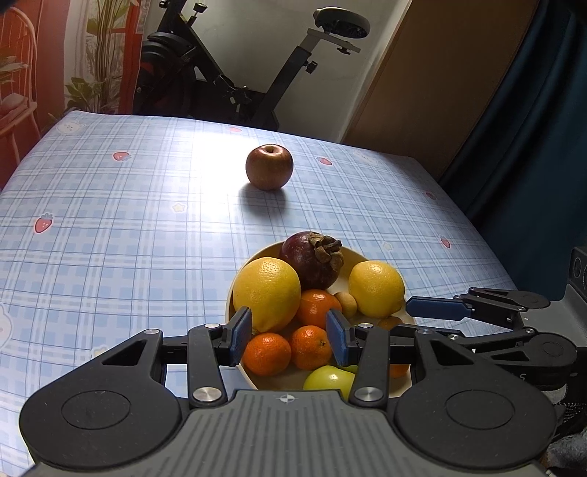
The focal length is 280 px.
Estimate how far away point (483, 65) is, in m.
0.462
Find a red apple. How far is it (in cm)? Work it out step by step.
Pixel: (270, 163)
Endpoints: (245, 167), (293, 167)
Size in the image = 293 - 245 = 48 px
Actual size ≈ 6.2 cm
Depth = focal length * actual size / size in the image = 280 * 6.2 / 48 = 36.2 cm
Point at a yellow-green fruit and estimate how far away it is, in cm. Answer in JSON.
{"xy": [378, 288], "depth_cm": 25.2}
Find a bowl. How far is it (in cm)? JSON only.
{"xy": [292, 378], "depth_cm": 20.7}
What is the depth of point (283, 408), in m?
0.053
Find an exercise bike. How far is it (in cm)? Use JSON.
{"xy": [170, 88], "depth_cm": 95.3}
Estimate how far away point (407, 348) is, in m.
0.092
